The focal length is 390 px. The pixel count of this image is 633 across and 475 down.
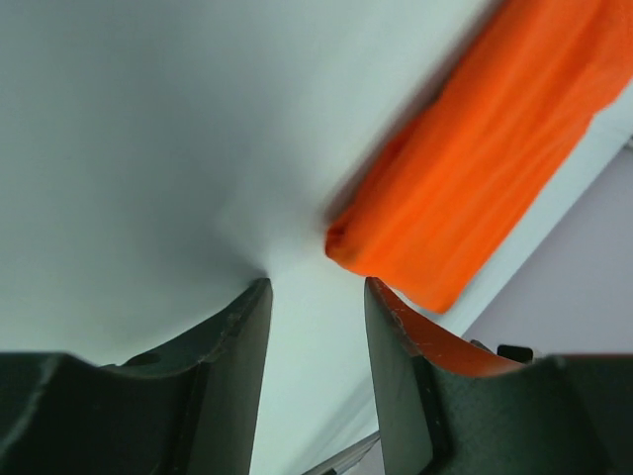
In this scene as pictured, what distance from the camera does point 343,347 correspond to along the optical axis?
26.0 centimetres

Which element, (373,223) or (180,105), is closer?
(180,105)

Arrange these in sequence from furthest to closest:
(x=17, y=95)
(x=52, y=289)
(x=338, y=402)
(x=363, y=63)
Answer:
(x=338, y=402) → (x=363, y=63) → (x=52, y=289) → (x=17, y=95)

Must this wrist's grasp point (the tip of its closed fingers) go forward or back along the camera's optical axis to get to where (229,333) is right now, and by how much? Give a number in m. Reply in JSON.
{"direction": "back", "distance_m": 0.060}

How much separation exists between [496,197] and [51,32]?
0.23 m

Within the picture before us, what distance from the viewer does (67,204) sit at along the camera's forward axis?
0.08m

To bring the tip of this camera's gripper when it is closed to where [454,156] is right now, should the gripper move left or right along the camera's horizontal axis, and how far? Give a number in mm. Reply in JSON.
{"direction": "right", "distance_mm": 57}

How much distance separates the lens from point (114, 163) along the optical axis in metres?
0.08

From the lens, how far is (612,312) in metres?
0.64

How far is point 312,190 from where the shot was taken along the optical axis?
132 millimetres

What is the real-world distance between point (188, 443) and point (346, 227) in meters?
0.10

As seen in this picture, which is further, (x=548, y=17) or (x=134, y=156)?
(x=548, y=17)

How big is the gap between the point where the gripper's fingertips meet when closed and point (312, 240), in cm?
1.5

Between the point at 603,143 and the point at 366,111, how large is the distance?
1.744 ft

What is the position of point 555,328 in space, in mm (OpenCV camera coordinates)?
(418, 167, 672)

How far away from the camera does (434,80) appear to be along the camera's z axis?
142 millimetres

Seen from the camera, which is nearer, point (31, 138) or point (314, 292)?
point (31, 138)

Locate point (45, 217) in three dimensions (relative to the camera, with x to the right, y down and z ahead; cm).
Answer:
(-5.5, -0.3, 7.8)

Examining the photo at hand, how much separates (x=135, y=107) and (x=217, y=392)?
0.06m

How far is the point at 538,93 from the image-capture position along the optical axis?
190mm

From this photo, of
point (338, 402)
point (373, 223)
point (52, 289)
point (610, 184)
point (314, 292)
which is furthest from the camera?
point (610, 184)

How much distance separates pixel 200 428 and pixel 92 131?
0.191ft

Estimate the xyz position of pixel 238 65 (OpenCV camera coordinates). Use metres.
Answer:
(-0.018, -0.038, 0.087)

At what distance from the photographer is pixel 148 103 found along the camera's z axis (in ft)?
0.26

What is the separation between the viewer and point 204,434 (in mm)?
65

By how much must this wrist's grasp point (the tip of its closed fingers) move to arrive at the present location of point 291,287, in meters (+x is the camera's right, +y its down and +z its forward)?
(-0.009, 0.005, 0.012)

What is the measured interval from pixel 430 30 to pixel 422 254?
0.376 feet
